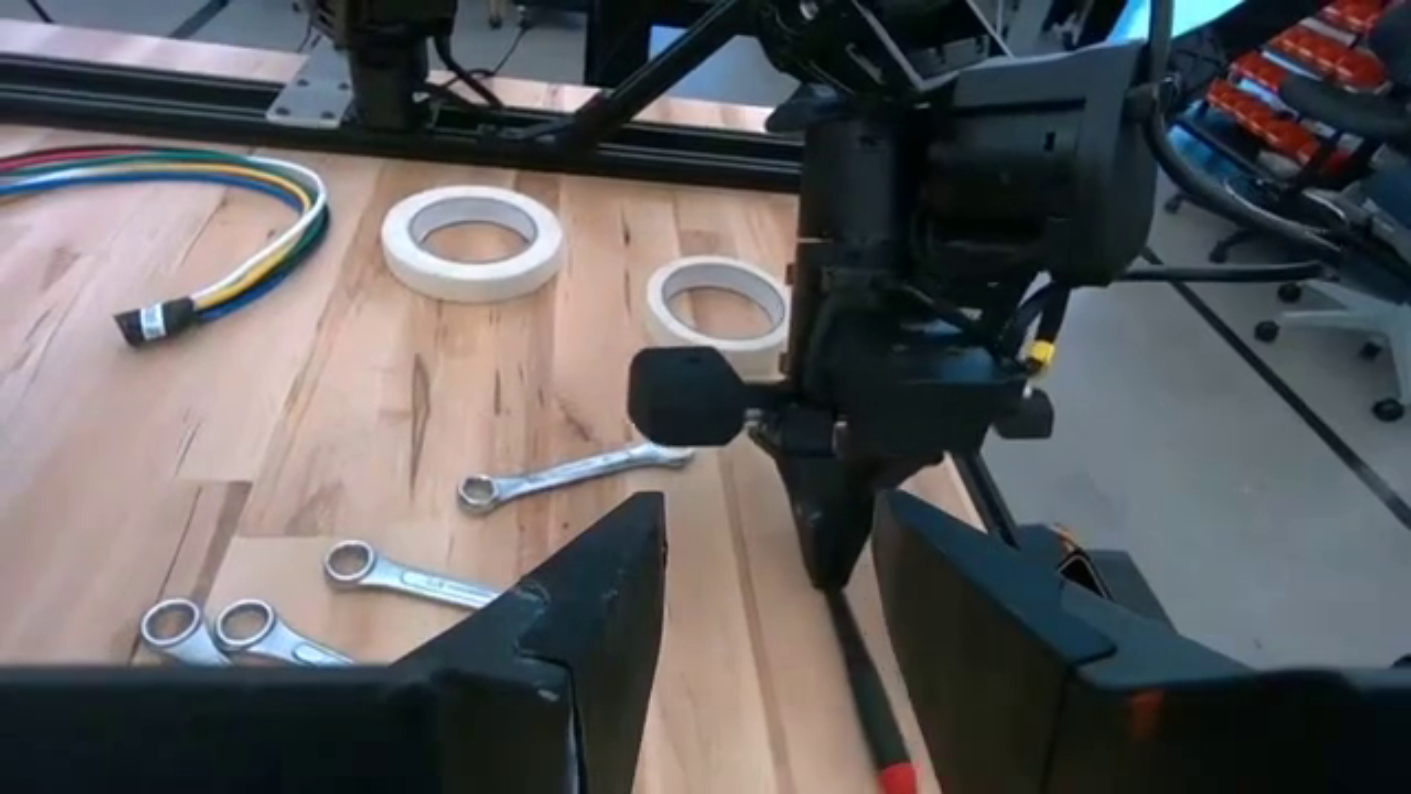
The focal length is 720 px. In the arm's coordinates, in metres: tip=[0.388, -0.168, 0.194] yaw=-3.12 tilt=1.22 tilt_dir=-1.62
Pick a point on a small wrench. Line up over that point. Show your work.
Small wrench: pixel (481, 492)
Going straight down, the gripper lands: below the image
Offset right in the image ≈ -0.090 m
Offset up in the image ≈ 0.161 m
Image right, in the arm's axes = (cos(yaw), sin(yaw)) = (cos(-3.12), sin(-3.12)) = (-1.000, -0.022)
Image up, in the arm's axes = (-sin(yaw), cos(yaw)) = (0.022, -1.000)
Move = offset right × image right + offset up × image up = -0.090 × (-1.000, -0.022) + 0.161 × (0.022, -1.000) = (0.094, -0.159) m
New position = tip + move = (0.388, -0.168) + (0.094, -0.159) = (0.482, -0.327) m
Length of the move = √(0.094² + (-0.159)²) = 0.185 m
Lined up to begin with (within 0.02 m)? 0.185 ≥ 0.02, so no
